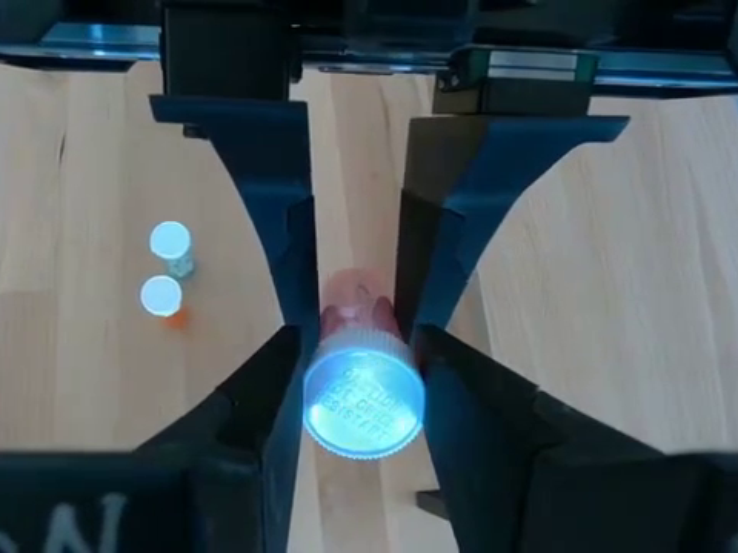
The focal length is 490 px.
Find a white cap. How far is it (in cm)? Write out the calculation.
Position in the image: (160, 294)
Edges: (140, 295), (182, 295)
Size in pixels = 182 − 140 = 42 px
Real size ≈ 2.7 cm
Distance = focal length × real size ÷ size in pixels = 490 × 2.7 ÷ 42 = 31.5 cm
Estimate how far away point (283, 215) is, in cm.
10.3
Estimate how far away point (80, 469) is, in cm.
3.5
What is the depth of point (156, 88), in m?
0.45
